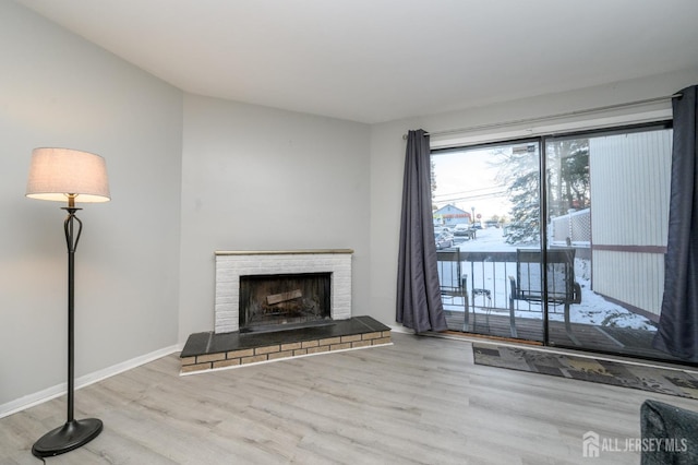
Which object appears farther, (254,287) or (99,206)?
(254,287)

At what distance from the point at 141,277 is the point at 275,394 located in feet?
5.19

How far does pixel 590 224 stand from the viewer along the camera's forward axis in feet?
9.02

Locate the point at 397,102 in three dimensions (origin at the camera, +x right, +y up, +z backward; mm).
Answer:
(520, 1397, -3027)

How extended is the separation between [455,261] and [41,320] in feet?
11.8

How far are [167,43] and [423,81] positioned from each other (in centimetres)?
212

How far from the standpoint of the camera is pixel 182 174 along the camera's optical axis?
2836 millimetres

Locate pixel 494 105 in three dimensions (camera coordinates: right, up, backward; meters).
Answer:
(1.57, 1.37, -3.04)

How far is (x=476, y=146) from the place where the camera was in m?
3.20

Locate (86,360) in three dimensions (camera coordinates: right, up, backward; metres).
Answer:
(-1.97, -0.96, -2.12)

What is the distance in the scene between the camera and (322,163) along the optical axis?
3.38 meters

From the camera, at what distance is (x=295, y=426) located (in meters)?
1.66

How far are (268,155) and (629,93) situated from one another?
351cm

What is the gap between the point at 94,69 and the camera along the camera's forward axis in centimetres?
217

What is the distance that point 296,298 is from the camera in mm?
3248

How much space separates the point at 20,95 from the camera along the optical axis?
5.91 ft

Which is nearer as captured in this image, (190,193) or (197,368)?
(197,368)

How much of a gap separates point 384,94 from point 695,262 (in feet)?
9.89

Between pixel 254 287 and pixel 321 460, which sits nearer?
pixel 321 460

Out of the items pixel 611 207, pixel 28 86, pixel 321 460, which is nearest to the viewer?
pixel 321 460

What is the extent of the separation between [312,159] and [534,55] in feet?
7.45

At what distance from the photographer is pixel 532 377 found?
7.48 feet

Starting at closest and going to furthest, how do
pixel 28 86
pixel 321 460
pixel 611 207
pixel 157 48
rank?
pixel 321 460
pixel 28 86
pixel 157 48
pixel 611 207
